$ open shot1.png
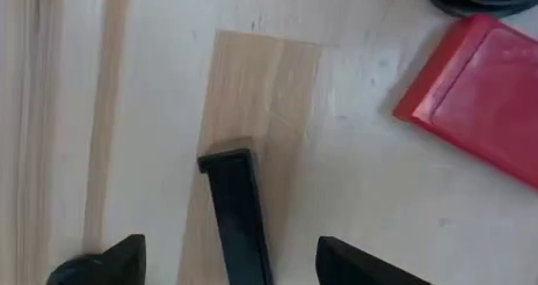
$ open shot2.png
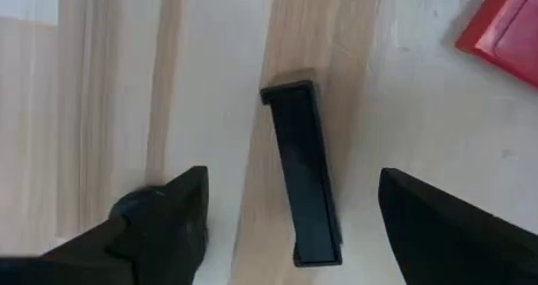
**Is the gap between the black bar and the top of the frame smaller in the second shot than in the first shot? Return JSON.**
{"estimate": "yes"}

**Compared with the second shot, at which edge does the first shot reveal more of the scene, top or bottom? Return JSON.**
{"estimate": "top"}

